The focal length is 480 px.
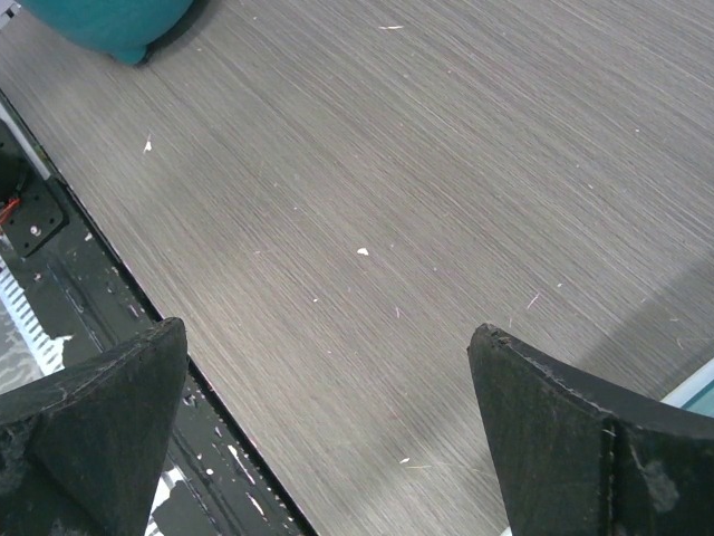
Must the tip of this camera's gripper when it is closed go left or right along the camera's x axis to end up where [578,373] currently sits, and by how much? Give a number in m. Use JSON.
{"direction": "right", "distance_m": 0.056}

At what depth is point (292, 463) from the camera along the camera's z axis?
0.416m

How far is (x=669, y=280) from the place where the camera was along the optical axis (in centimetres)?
39.1

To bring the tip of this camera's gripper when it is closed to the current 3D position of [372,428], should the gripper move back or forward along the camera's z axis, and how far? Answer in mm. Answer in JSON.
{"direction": "forward", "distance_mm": 261}

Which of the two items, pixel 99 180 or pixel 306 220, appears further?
pixel 99 180

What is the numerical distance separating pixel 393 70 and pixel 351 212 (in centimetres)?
15.4

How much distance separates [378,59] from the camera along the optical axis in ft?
1.625

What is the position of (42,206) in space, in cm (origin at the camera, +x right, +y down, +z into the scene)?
(-35.6, -7.0, 52.9)

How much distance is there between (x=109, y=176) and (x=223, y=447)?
1.066 ft

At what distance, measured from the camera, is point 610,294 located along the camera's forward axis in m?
0.398

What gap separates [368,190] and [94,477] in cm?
39.5

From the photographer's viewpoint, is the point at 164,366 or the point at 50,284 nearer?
the point at 164,366

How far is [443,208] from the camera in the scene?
1.457 ft

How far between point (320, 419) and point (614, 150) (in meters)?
0.346

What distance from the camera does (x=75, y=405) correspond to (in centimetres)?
8.3

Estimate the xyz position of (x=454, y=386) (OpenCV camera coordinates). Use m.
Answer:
(0.081, 0.099, 0.405)

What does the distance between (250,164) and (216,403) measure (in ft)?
0.792

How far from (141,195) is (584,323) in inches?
17.84

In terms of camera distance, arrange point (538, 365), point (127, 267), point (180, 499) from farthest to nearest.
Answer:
point (127, 267)
point (180, 499)
point (538, 365)

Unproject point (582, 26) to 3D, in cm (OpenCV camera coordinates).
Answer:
(21.0, -22.5, 45.8)

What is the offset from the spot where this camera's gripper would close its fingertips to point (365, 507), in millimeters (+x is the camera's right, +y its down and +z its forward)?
(16, 179, 248)

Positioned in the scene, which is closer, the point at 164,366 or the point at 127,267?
the point at 164,366

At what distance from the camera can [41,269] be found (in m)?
0.516

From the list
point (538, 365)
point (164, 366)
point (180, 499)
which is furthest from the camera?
point (180, 499)

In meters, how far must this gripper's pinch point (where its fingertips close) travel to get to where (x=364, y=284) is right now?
0.294

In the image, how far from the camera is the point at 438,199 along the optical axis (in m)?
0.447

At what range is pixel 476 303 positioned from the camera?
16.45 inches
